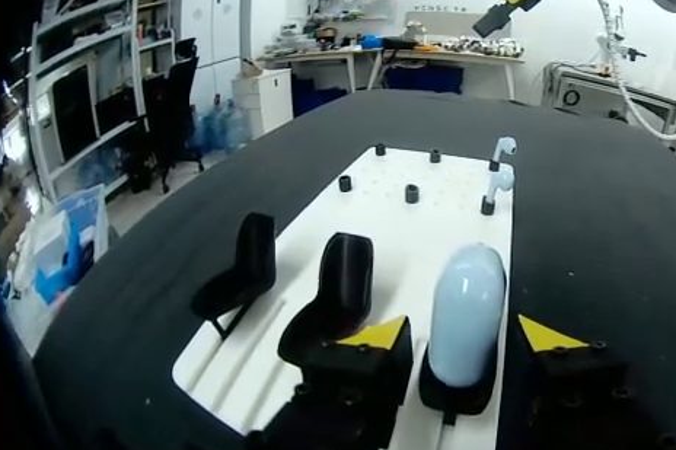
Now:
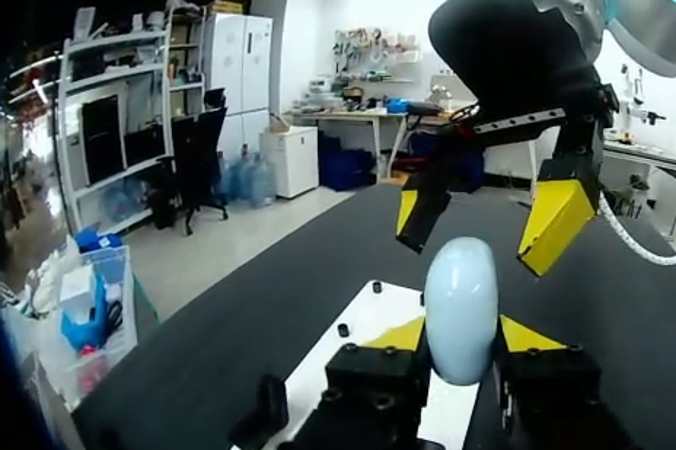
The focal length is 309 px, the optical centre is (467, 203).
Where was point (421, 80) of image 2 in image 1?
[396, 17]
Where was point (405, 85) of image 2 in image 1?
[380, 22]
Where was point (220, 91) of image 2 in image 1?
[191, 40]
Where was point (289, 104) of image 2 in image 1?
[261, 49]
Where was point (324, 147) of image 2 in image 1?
[297, 89]
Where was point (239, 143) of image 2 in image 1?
[212, 94]
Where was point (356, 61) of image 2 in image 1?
[328, 2]
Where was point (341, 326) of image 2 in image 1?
[343, 179]
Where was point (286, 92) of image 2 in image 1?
[257, 39]
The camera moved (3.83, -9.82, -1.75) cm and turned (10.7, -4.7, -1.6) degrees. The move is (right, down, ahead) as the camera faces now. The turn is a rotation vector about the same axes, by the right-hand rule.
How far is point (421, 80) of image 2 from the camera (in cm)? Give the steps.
Same point in image 1: (396, 17)
Lens distortion: too large to triangulate
Estimated depth ~ 305.4 cm
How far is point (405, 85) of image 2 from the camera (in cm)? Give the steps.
Same point in image 1: (380, 22)
Lens distortion: too large to triangulate
Estimated depth ~ 309.9 cm
